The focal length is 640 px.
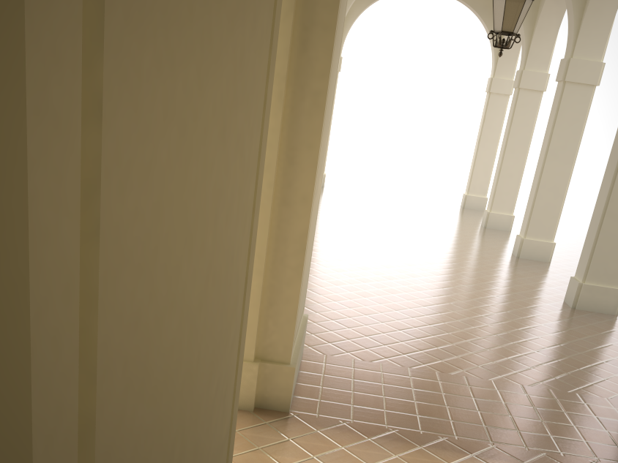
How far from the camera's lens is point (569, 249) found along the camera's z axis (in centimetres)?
1614

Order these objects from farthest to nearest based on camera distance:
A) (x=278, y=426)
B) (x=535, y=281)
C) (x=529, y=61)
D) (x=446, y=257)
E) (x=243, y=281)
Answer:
(x=529, y=61) → (x=446, y=257) → (x=535, y=281) → (x=278, y=426) → (x=243, y=281)

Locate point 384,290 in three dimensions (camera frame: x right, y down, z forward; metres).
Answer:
(1.15, 0.90, 9.74)

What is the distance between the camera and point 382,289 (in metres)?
9.82

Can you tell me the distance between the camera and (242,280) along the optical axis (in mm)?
1741

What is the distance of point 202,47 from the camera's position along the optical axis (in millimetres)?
1008

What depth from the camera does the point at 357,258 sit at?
11.7 metres

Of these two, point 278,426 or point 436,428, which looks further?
point 436,428

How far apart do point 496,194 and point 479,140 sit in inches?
160

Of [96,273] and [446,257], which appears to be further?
[446,257]

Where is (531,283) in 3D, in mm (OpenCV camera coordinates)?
(4036, 941, 11669)

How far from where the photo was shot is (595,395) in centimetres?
666

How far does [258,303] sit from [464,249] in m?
9.82

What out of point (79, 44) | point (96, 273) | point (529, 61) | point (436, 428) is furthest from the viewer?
point (529, 61)

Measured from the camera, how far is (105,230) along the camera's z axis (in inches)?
26.6

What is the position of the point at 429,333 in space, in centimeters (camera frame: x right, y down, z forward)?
(151, 128, 796)

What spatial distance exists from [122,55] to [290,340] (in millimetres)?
4684

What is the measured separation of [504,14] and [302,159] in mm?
4157

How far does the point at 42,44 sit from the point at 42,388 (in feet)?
0.93

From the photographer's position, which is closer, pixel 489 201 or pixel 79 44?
pixel 79 44

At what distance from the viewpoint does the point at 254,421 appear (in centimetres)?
506

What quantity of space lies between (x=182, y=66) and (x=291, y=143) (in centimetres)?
409

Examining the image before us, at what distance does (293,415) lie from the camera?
17.3ft
